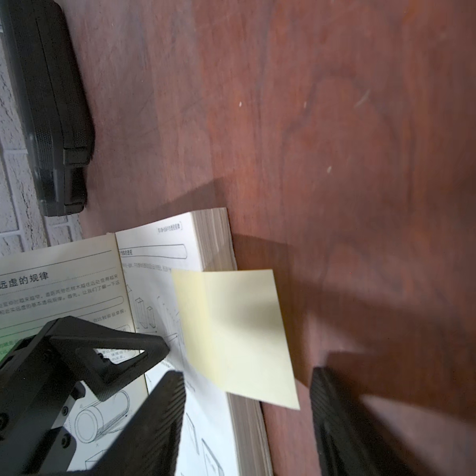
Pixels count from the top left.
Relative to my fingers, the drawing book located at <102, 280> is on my left.
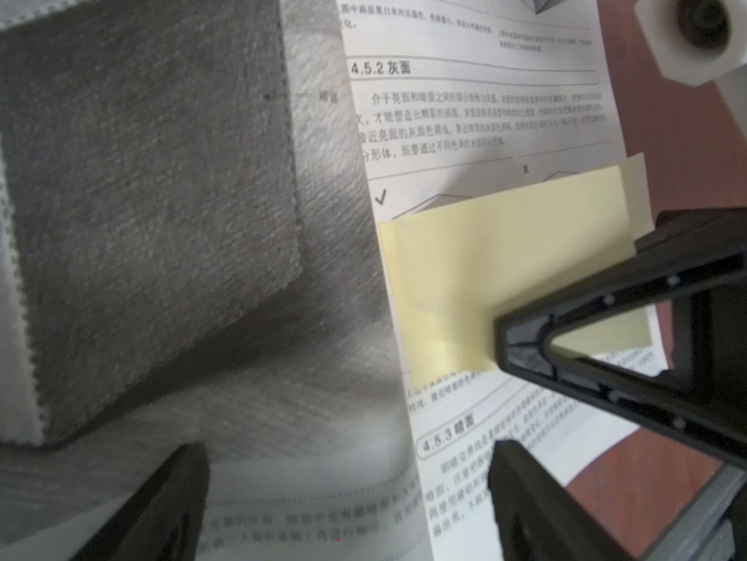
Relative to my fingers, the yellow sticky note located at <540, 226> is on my right.
